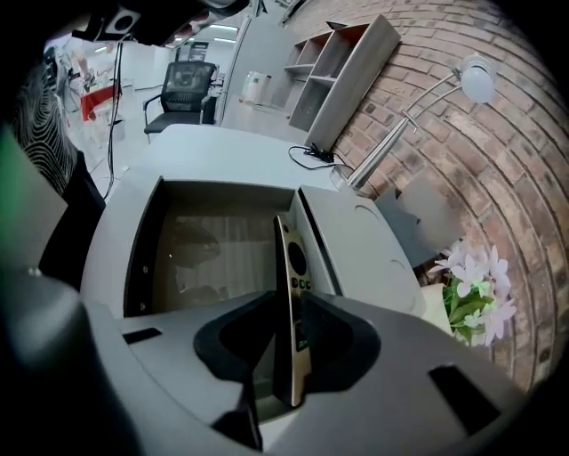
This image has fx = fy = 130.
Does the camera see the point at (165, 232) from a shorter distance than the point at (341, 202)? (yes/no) Yes.
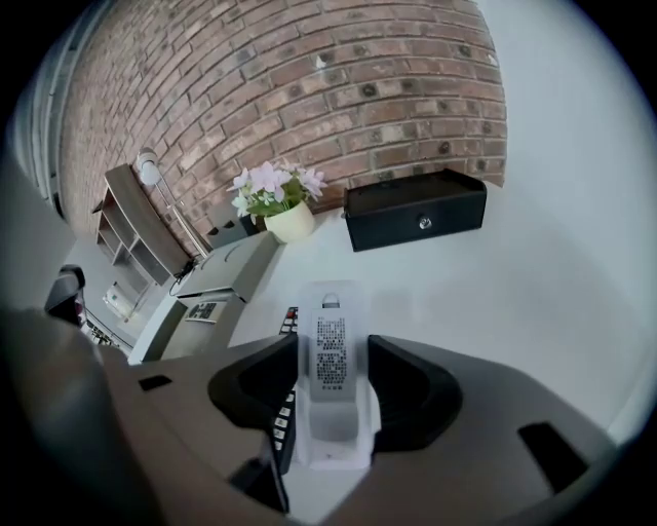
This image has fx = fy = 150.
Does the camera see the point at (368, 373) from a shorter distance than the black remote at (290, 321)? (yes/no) Yes.
